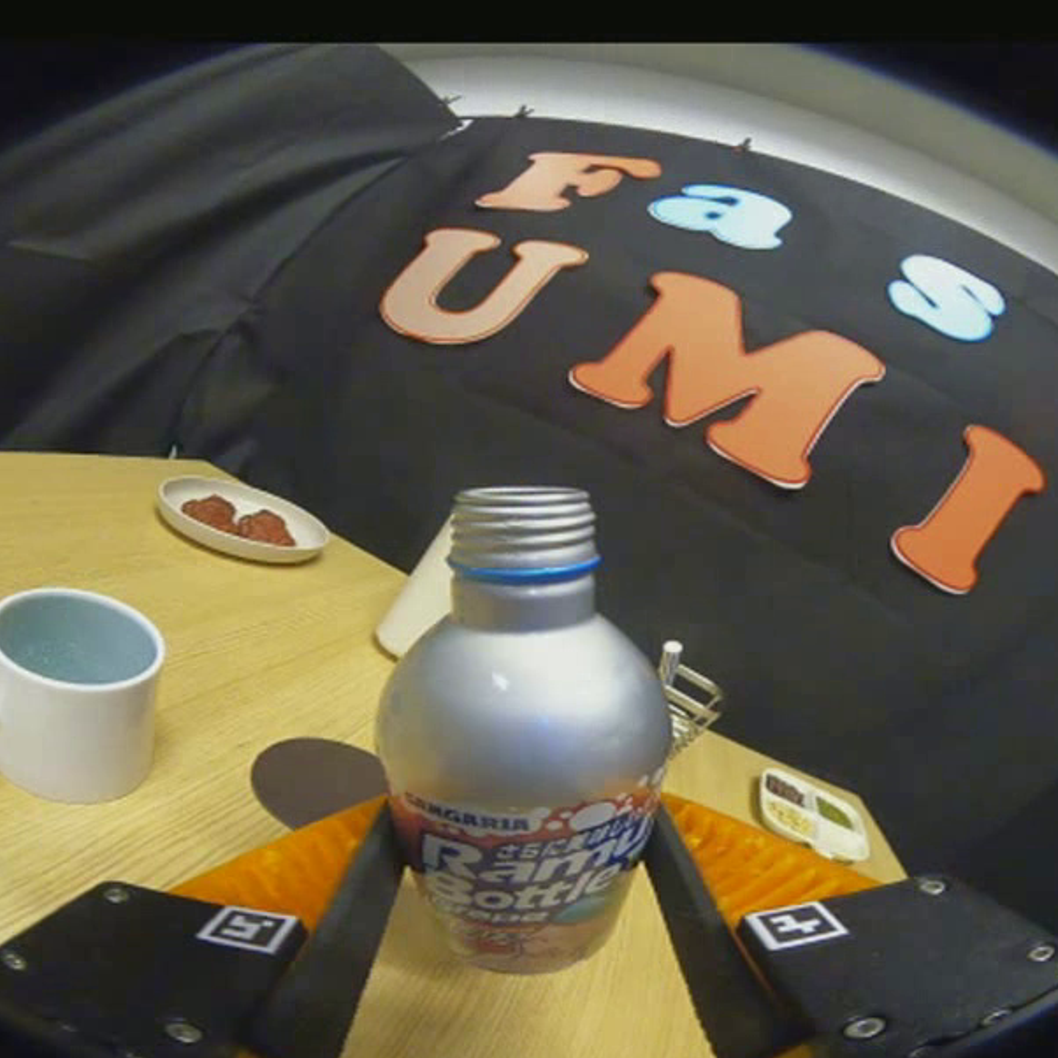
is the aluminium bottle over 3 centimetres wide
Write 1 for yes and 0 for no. 1
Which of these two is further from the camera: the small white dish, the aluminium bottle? small white dish
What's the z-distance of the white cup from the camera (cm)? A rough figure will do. 15
